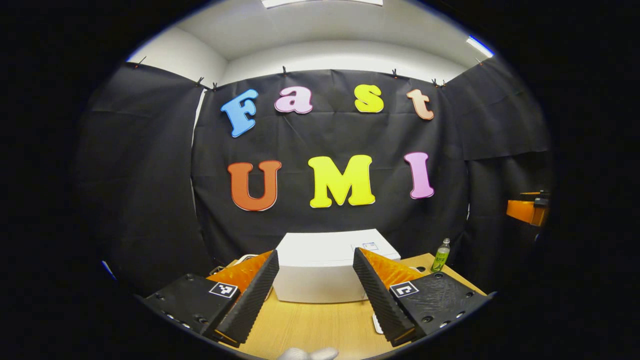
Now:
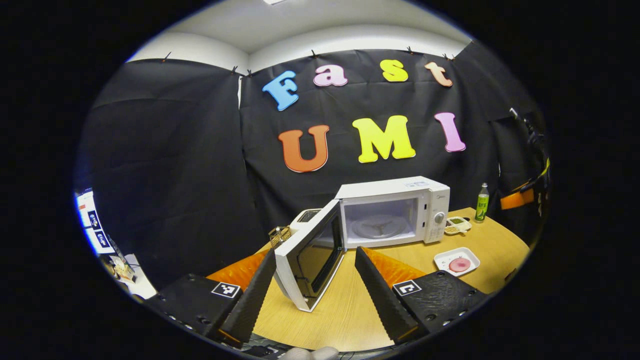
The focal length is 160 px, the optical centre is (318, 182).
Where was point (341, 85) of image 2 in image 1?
[303, 112]
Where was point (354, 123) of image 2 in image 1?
[310, 161]
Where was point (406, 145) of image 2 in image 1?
[366, 190]
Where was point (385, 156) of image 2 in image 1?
[340, 202]
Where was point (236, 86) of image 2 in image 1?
[197, 101]
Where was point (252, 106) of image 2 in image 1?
[207, 127]
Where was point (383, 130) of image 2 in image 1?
[341, 172]
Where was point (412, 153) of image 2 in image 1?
[371, 199]
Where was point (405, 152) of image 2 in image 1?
[363, 199]
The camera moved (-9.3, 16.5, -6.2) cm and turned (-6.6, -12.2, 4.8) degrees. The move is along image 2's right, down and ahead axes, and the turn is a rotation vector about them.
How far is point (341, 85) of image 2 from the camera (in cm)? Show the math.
Match in image 1: (303, 112)
Lens distortion: too large to triangulate
Depth ~ 83.2 cm
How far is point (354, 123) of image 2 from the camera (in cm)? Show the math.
Match in image 1: (310, 161)
Lens distortion: too large to triangulate
Depth ~ 85.4 cm
